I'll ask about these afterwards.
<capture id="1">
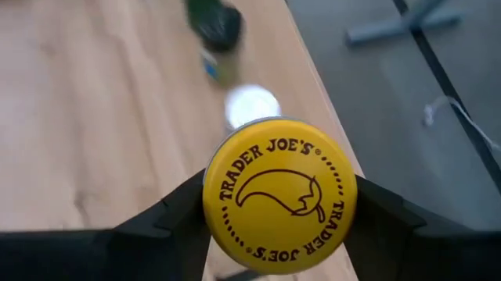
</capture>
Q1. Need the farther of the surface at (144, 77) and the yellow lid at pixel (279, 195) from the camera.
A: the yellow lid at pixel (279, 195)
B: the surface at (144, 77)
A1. B

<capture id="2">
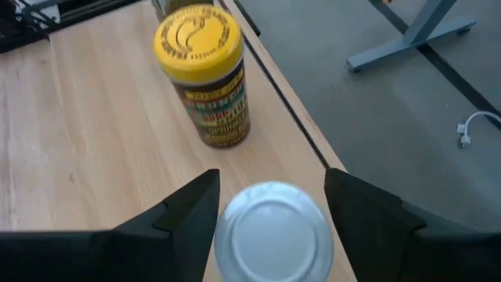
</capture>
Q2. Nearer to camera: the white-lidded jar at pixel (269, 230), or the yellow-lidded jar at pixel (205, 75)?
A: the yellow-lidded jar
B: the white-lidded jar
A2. B

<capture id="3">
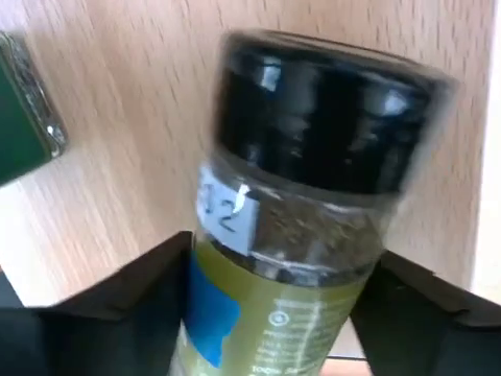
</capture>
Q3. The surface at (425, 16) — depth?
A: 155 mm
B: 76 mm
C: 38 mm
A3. B

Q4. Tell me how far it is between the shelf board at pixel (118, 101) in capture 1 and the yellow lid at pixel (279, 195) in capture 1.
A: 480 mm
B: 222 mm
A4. A

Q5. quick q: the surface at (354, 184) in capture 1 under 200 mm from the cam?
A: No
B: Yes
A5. B

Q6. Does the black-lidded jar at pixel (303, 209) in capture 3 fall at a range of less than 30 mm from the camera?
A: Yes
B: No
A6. B

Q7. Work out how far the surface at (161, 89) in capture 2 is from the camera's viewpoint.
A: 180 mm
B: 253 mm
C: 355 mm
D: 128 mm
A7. B

